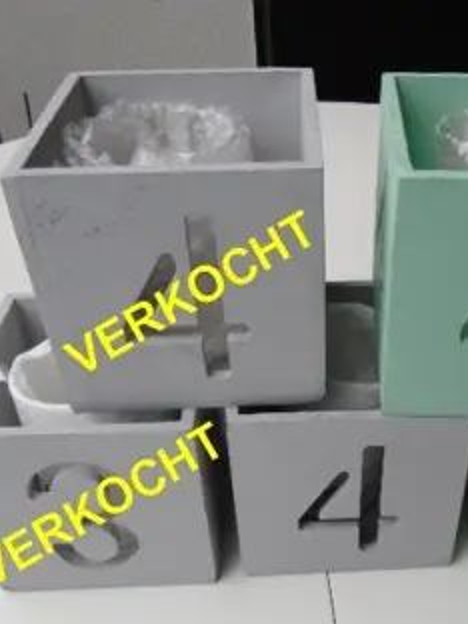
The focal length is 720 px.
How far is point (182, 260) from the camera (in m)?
0.293
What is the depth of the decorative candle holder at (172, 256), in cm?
35.3
